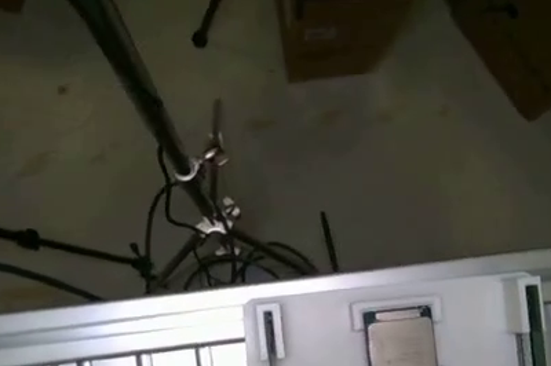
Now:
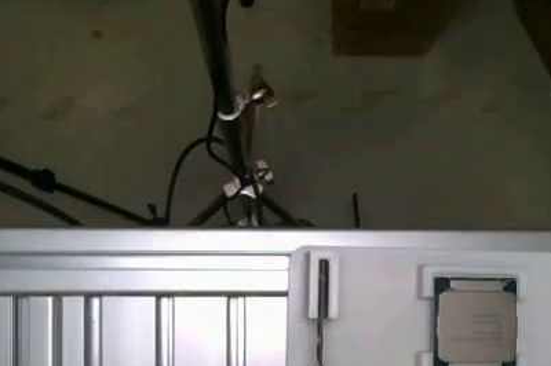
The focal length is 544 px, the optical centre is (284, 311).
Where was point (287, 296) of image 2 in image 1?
[244, 341]
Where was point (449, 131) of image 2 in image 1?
[405, 140]
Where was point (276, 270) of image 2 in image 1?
[233, 320]
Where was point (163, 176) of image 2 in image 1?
[140, 216]
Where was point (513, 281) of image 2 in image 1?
[427, 307]
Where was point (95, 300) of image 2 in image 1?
[86, 364]
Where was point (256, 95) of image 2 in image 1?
[209, 155]
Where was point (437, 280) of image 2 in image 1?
[365, 314]
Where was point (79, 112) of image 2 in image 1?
[54, 165]
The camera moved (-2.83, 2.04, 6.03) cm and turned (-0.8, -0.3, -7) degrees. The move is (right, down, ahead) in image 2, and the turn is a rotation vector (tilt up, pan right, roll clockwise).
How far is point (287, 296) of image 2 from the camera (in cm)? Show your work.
Match in image 1: (244, 341)
Lens distortion: small
Without the rotation = (244, 341) rotated by (0.8, 0.3, 7) degrees = (244, 328)
Parallax in x = 244 − 287 = -43 px
Pixels from centre = 244 − 284 = -40 px
Depth = (focal length × move right − pixels from centre × move ahead) ÷ parallax = (544 × (-2.83) − (-40) × 6.03) ÷ (-43) = (-1539.52 − (-241.2)) ÷ (-43) = -1298.32 ÷ (-43) = 30.2 cm
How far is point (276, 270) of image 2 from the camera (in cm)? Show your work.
Match in image 1: (233, 320)
Lens distortion: small
Without the rotation = (233, 320) rotated by (0.8, 0.3, 7) degrees = (236, 306)
Parallax in x = 236 − 276 = -40 px
Pixels from centre = 236 − 284 = -48 px
Depth = (focal length × move right − pixels from centre × move ahead) ÷ parallax = (544 × (-2.83) − (-48) × 6.03) ÷ (-40) = (-1539.52 − (-289.44)) ÷ (-40) = -1250.08 ÷ (-40) = 31.3 cm
